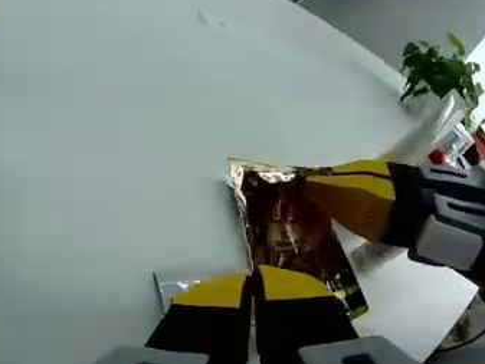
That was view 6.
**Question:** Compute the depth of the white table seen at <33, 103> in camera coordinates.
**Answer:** It's about 8.1 inches away.

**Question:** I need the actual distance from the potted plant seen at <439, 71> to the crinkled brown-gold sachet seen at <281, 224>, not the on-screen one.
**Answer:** That's roughly 40.4 inches.

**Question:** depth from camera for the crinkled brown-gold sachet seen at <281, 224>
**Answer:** I'd say 6.2 inches.

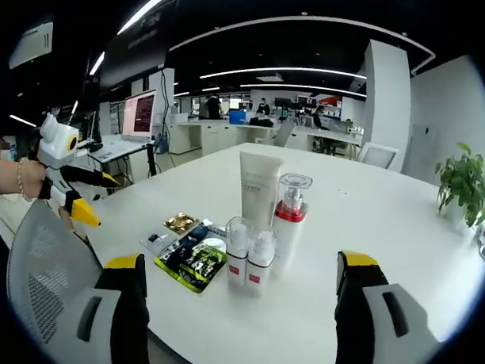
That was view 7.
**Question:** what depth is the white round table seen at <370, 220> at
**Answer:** That's 14.3 inches.

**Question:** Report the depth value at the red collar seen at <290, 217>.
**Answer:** Maybe 7.7 inches.

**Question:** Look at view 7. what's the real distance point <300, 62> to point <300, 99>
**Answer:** Roughly 49.2 inches.

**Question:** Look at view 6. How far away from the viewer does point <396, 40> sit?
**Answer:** Somewhere near 95.5 inches.

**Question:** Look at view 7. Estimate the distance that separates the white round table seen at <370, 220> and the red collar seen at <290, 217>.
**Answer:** I get 13.9 inches.

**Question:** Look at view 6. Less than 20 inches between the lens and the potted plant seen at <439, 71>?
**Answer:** No.

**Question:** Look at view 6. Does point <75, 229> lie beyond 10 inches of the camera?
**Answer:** No.

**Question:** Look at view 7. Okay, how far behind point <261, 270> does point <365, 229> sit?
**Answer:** Looks like 6.0 inches.

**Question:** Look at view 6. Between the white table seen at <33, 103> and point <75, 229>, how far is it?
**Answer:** My estimate is 4.6 inches.

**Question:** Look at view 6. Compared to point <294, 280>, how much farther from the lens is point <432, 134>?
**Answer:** Just about 5.4 inches.

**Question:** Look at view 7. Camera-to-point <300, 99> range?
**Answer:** Depth: 184.0 inches.

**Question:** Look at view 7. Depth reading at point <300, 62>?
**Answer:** Approximately 143.9 inches.

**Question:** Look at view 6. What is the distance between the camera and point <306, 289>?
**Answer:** Roughly 3.5 inches from the viewpoint.

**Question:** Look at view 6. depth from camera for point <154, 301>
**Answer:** Around 7.1 inches.

